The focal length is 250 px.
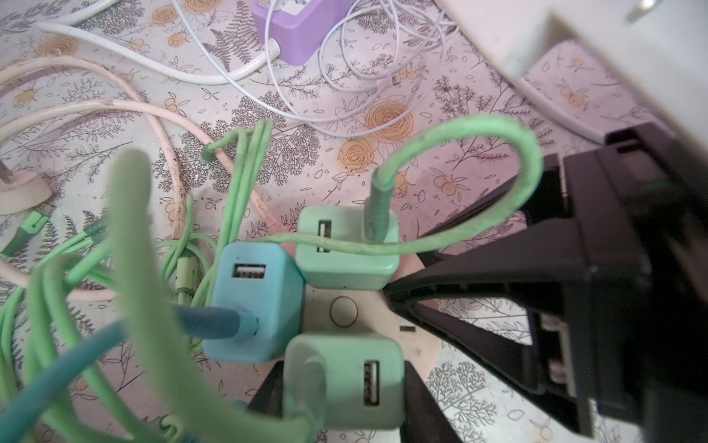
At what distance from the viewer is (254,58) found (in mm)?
229

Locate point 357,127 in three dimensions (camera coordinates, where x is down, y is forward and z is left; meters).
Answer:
(-0.078, 0.201, -0.010)

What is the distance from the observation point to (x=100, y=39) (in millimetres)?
219

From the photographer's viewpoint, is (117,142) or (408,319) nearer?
(408,319)

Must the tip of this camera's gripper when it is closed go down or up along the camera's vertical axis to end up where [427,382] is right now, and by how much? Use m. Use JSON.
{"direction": "down", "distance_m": 0.032}

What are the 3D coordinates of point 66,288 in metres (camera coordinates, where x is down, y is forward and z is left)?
(0.019, 0.089, 0.100)

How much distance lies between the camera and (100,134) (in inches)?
8.09

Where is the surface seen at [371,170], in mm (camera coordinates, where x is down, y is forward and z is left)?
(-42, 188, -20)

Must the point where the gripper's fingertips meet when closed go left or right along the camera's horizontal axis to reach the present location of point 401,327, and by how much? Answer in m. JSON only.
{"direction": "right", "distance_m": 0.031}

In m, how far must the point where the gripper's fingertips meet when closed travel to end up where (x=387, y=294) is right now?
0.044

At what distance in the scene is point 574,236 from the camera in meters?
0.066

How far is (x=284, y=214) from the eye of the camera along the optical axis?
17.9 centimetres

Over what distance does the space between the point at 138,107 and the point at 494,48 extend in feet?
0.850

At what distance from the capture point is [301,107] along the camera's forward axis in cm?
20.9

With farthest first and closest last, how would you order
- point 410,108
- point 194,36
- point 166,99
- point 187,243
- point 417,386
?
1. point 194,36
2. point 166,99
3. point 410,108
4. point 187,243
5. point 417,386

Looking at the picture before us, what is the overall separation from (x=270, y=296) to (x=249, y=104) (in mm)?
180

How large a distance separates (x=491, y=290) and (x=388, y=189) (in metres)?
0.045

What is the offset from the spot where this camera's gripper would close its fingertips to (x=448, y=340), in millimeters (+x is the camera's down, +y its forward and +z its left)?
(-3, 22, -49)

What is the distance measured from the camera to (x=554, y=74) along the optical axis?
8.39 inches

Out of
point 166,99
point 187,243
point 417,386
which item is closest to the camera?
point 417,386

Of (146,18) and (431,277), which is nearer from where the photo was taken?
(431,277)

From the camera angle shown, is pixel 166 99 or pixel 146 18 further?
pixel 146 18

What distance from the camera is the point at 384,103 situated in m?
0.208

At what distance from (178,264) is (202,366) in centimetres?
6.2

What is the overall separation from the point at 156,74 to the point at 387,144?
0.218 meters

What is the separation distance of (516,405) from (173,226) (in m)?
0.241

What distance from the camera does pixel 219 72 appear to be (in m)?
0.224
